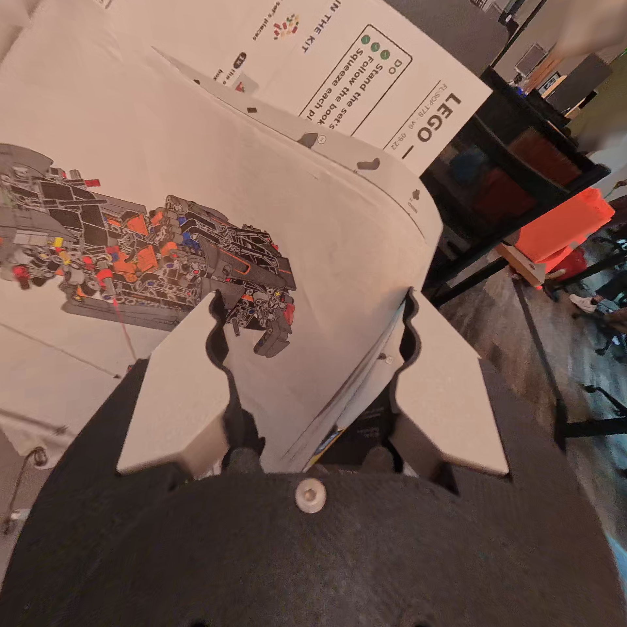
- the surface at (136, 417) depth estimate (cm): 6.7
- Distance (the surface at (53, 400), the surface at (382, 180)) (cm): 19.8
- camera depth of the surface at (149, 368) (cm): 8.1
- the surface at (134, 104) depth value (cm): 13.2
